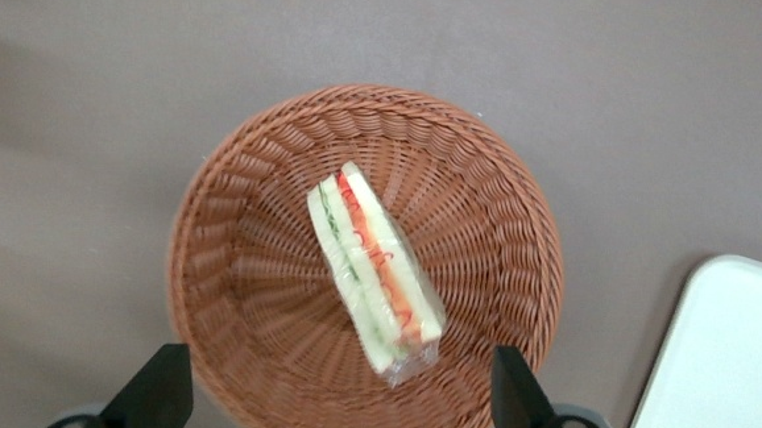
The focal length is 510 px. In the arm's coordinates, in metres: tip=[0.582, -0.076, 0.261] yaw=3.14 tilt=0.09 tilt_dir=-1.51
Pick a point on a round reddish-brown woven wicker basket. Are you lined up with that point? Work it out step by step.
Round reddish-brown woven wicker basket: at (257, 311)
Spot straight below the gripper: (365, 247)
Error right in the image ~ -0.093 m
Error up in the image ~ -0.066 m
Image right, in the arm's axes = (cos(yaw), sin(yaw)) = (cos(3.14), sin(3.14)) = (-1.000, 0.002)
Image up, in the arm's axes = (-sin(yaw), cos(yaw)) = (-0.002, -1.000)
Move = error right * image right + error up * image up = -0.093 * (-1.000, 0.002) + (-0.066) * (-0.002, -1.000) = (0.093, 0.066) m
New position = tip + move = (0.582, -0.076) + (0.093, 0.066) = (0.675, -0.010) m
Distance to move = sqrt(0.093**2 + 0.066**2) = 0.114 m
Lined up (within 0.02 m)? 0.114 >= 0.02, so no
